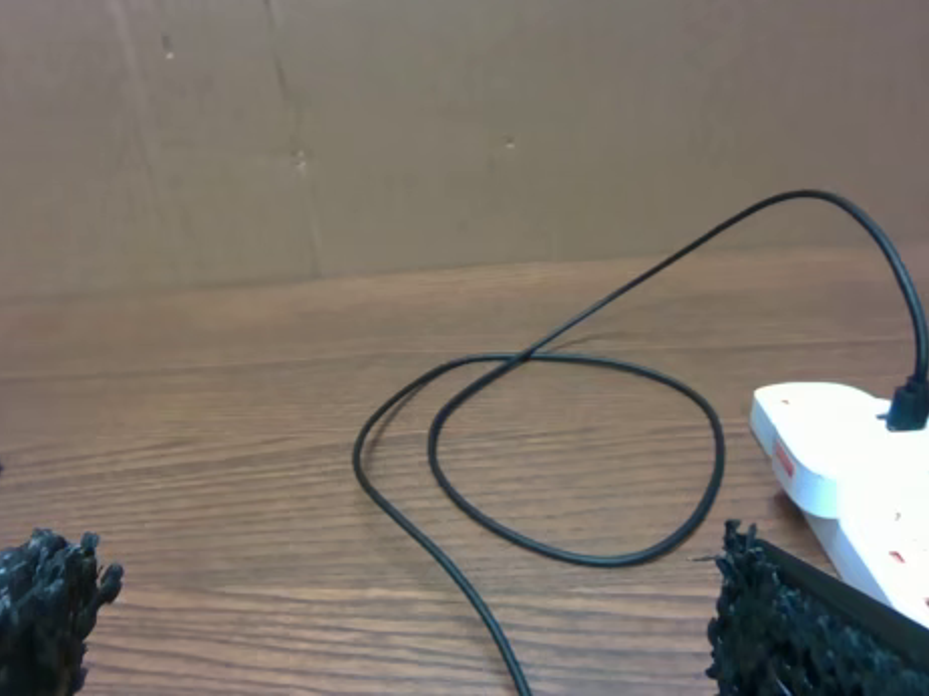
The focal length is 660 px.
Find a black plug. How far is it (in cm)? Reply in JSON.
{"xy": [915, 397], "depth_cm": 27.2}
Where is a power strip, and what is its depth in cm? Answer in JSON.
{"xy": [921, 552], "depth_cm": 26.4}
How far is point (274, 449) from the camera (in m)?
0.42
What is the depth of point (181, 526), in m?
0.37
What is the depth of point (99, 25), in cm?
57.1
